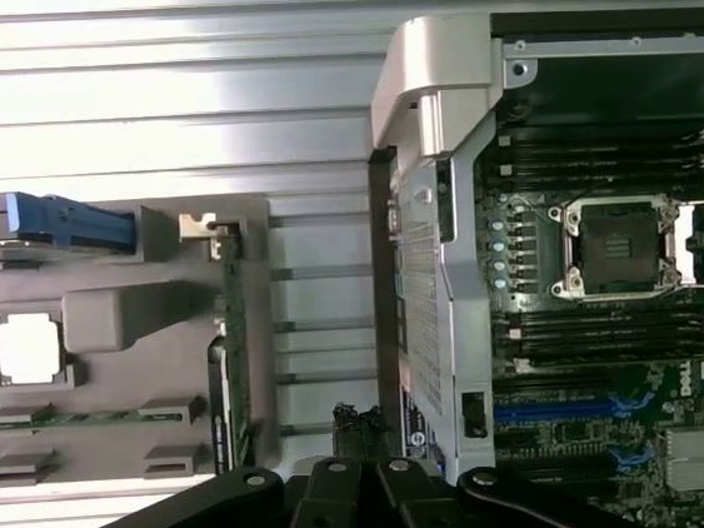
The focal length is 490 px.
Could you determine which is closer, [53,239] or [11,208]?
[11,208]

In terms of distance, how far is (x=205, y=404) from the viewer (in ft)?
1.186

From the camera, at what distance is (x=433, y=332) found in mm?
246

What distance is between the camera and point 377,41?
0.373m

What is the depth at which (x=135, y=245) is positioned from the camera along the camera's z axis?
32.5 cm

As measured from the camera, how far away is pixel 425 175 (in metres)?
0.225

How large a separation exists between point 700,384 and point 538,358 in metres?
0.128

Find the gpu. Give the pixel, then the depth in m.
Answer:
(230, 358), 0.291 m

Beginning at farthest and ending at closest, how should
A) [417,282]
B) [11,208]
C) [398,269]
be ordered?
[398,269], [417,282], [11,208]

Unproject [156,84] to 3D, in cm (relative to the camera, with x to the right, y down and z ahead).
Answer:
(-14.6, -13.4, 36.6)

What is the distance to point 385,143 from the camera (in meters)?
0.308

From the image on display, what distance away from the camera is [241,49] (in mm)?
369

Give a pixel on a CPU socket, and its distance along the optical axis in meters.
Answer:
(618,245), 0.365 meters

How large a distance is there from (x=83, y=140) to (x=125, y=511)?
0.284 m

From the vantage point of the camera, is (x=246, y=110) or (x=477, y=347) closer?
(x=477, y=347)

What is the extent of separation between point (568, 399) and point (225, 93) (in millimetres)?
341

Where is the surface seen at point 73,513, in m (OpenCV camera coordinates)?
(-0.214, 0.192, 0.362)

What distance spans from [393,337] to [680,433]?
0.738ft

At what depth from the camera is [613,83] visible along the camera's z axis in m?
0.262
